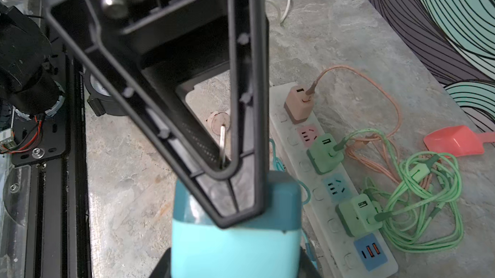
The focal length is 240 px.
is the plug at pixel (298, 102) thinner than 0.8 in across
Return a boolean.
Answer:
False
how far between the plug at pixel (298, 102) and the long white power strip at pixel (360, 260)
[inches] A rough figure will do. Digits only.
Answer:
8
